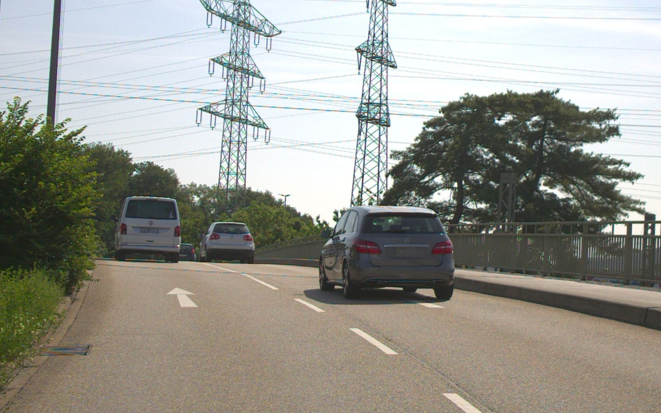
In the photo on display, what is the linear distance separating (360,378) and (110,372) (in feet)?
7.52

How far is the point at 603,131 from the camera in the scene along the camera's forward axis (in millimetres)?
64119

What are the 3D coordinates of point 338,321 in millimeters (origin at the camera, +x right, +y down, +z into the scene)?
(111, 1483, 18612)

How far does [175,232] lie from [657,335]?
87.7 feet

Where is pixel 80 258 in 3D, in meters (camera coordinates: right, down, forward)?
(-3.80, 0.79, 21.80)

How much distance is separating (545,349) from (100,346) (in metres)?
4.74

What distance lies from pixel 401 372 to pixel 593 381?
1728 mm

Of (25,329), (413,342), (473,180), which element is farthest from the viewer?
(473,180)

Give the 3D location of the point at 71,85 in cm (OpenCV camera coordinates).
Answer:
(-581, -270, 3209)

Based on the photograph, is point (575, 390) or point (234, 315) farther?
point (234, 315)

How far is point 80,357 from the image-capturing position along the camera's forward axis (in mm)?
14326

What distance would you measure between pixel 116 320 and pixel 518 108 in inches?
1929

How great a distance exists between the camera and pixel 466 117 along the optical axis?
64.2 metres

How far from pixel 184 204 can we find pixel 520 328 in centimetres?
2532

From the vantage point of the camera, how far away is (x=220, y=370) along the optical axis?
43.1 ft

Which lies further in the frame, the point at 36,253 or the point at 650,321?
the point at 36,253

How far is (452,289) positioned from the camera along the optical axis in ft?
74.8

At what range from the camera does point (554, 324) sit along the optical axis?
18411 millimetres

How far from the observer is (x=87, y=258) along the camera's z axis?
2190cm

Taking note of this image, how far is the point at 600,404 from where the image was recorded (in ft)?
35.9

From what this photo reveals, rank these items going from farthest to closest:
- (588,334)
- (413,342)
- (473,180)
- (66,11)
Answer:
(473,180) > (66,11) > (588,334) > (413,342)

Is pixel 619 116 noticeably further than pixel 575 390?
Yes

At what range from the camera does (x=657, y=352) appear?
1489cm
